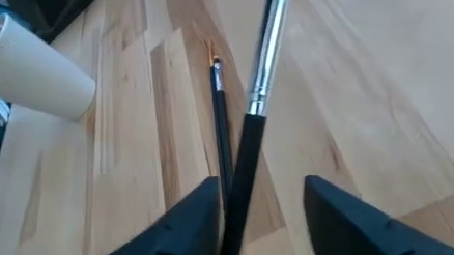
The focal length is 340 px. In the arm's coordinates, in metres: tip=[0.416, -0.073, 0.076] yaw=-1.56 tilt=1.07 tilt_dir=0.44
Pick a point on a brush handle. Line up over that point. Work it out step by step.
Brush handle: at (239, 197)
Spot straight below the gripper: (268, 187)
Error right in the picture ≈ 0.000 m
Error up in the picture ≈ -0.008 m
Picture right, in the arm's axes = (cos(yaw), sin(yaw)) = (cos(-1.56), sin(-1.56)) = (0.011, -1.000)
Picture up, in the arm's axes = (-sin(yaw), cos(yaw)) = (1.000, 0.011)
Move = error right · picture right + error up · picture up = 0.000 · (0.011, -1.000) + (-0.008) · (1.000, 0.011) = (-0.008, 0.000) m
Goal = tip + move = (0.416, -0.073) + (-0.008, 0.000) = (0.408, -0.073) m
Distance to move = √((-0.008)² + 0.000²) = 0.008 m
Lined up before moving (within 0.02 m)? 0.008 < 0.02, so yes
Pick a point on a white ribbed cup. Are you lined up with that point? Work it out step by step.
White ribbed cup: at (25, 74)
Spot straight below the gripper: (268, 187)
Error right in the picture ≈ -0.261 m
Error up in the picture ≈ 0.178 m
Picture right, in the arm's axes = (cos(yaw), sin(yaw)) = (cos(-1.56), sin(-1.56)) = (0.011, -1.000)
Picture up, in the arm's axes = (-sin(yaw), cos(yaw)) = (1.000, 0.011)
Move = error right · picture right + error up · picture up = -0.261 · (0.011, -1.000) + 0.178 · (1.000, 0.011) = (0.175, 0.263) m
Goal = tip + move = (0.416, -0.073) + (0.175, 0.263) = (0.591, 0.190) m
Distance to move = √(0.175² + 0.263²) = 0.316 m
Lined up (within 0.02 m)? 0.316 ≥ 0.02, so no
